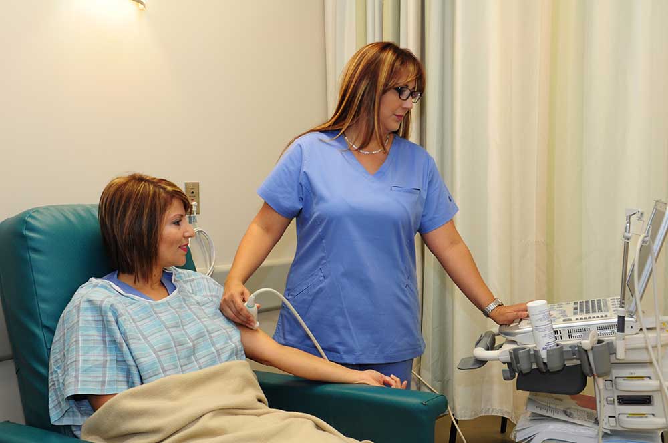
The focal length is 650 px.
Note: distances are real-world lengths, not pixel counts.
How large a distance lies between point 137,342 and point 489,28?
1.55m

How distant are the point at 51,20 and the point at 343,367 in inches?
49.1

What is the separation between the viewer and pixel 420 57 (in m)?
2.52

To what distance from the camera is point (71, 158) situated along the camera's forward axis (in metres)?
1.89

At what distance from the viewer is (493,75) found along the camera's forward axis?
2217mm

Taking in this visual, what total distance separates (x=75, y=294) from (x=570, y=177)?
1577 millimetres

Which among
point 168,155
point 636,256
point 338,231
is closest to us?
point 636,256

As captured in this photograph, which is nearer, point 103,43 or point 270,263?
point 103,43

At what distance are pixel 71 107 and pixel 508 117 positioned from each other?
139 cm

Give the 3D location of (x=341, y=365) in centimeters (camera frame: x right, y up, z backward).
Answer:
(2, -37, -169)

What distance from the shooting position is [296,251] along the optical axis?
1.79 m

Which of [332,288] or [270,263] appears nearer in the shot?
[332,288]

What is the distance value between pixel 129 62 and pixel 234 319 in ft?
3.06

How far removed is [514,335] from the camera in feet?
4.82

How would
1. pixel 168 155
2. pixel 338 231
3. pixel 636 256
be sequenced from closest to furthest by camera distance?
1. pixel 636 256
2. pixel 338 231
3. pixel 168 155

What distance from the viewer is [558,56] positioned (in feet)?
7.24

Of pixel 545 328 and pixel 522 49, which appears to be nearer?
pixel 545 328

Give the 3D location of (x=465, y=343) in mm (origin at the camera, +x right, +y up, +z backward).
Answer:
(470, -437, -2334)

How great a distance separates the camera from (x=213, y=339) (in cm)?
153

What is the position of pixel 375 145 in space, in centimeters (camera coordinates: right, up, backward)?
(11, 21, -179)

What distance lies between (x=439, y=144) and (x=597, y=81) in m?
0.59

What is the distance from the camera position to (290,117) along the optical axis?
2574 mm

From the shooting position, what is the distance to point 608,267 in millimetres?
2094
